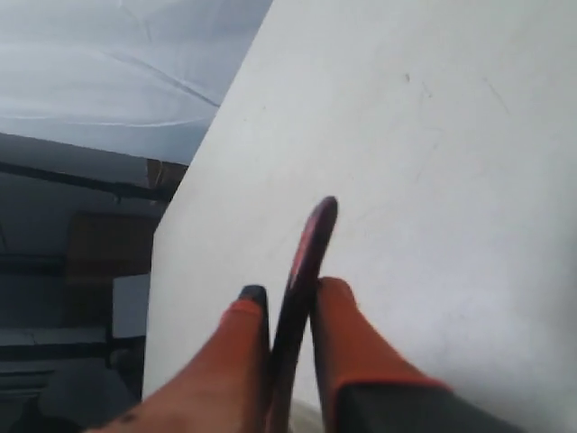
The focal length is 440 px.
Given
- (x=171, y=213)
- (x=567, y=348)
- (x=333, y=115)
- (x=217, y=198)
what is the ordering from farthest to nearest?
(x=171, y=213) > (x=217, y=198) > (x=333, y=115) > (x=567, y=348)

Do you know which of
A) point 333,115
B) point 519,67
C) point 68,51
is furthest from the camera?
point 68,51

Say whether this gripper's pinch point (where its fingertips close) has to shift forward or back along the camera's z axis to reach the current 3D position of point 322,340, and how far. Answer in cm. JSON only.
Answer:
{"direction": "back", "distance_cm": 2.2}

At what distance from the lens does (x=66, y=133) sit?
709 mm

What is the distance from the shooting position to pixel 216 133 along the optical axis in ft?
1.580

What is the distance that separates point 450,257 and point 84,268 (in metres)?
1.612

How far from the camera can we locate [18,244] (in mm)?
1847

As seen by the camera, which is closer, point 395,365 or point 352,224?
point 395,365

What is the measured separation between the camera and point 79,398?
1497 millimetres

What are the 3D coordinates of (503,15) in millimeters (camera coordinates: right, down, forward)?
(70, -59, 145)

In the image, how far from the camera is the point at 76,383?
1534mm

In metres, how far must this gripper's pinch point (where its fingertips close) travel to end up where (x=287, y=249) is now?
0.155

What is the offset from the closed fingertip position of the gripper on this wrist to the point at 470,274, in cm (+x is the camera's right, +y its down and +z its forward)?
(5.7, -0.9, 2.3)

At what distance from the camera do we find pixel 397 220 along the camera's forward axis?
180 mm

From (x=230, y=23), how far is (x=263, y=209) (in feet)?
1.066

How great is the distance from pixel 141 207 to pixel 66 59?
1117mm

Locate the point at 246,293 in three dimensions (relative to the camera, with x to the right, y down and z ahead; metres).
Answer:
(-0.010, 0.024, 0.110)

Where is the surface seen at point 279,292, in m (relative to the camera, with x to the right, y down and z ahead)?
(-0.005, 0.059, 0.277)

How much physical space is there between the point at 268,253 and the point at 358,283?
0.112 metres

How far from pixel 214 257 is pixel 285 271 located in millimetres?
169

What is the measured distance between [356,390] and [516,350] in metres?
0.078

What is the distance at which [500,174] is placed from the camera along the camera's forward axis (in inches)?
5.41

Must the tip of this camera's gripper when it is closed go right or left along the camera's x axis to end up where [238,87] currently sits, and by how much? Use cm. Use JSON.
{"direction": "left", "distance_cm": 4.8}

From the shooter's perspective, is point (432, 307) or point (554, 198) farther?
point (432, 307)

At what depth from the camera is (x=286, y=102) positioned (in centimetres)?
31.0

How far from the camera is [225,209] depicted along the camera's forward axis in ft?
1.352

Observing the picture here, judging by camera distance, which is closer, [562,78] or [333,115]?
[562,78]
